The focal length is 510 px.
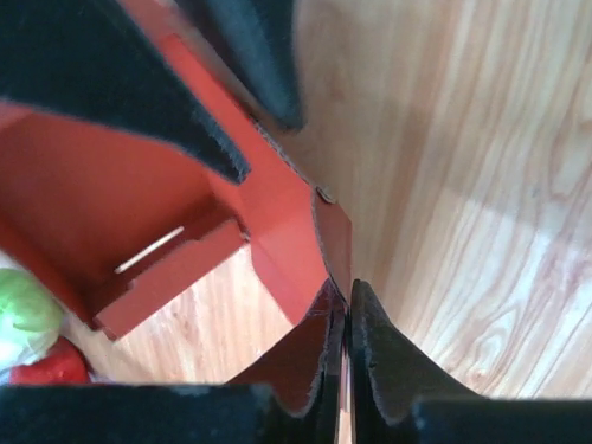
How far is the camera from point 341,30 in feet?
0.566

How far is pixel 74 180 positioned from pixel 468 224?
0.158 m

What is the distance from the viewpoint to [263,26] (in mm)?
93

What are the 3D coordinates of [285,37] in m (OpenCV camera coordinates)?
(-0.002, -0.035, 0.099)

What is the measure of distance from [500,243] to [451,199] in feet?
0.073

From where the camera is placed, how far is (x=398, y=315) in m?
0.221

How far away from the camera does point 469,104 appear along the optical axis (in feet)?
0.504

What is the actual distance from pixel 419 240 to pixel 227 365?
212mm

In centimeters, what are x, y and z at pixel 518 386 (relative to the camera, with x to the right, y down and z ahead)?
(8.8, 6.5, 19.3)

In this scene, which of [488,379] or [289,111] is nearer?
[289,111]

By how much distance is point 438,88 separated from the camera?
0.520 feet

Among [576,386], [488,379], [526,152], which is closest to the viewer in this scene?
[526,152]

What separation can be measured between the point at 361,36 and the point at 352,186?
5.8 centimetres

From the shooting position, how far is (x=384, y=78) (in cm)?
17.0

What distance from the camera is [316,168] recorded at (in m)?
0.212

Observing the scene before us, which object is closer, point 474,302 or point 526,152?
point 526,152

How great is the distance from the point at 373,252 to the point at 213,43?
124 mm

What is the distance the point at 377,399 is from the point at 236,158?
0.221 ft

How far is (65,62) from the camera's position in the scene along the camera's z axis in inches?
2.90

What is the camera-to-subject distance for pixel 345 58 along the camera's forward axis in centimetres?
17.7

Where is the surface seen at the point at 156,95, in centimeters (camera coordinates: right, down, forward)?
(-2.3, -2.1, 8.8)

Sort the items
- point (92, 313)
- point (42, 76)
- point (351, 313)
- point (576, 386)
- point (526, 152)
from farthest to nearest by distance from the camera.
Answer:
point (92, 313) > point (576, 386) > point (526, 152) > point (351, 313) > point (42, 76)

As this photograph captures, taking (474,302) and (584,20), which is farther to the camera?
(474,302)
